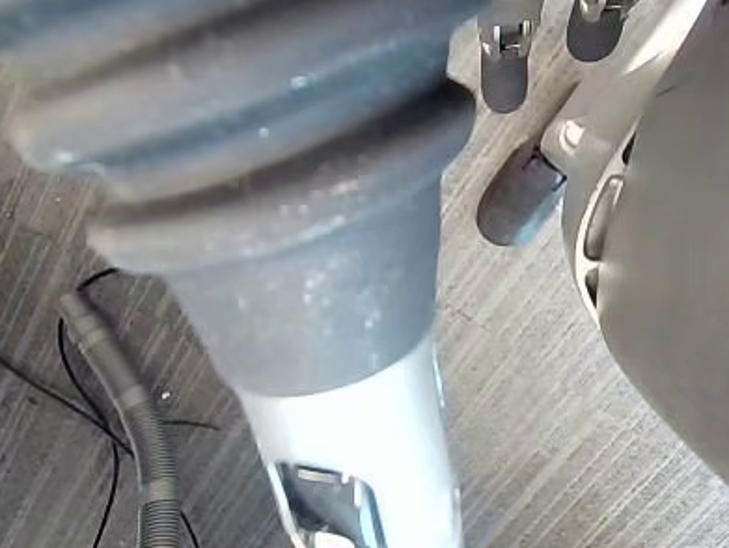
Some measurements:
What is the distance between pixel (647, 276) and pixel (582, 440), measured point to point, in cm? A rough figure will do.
About 53 cm.

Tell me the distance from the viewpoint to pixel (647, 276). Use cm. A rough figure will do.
About 14 cm.

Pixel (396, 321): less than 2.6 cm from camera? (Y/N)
N.

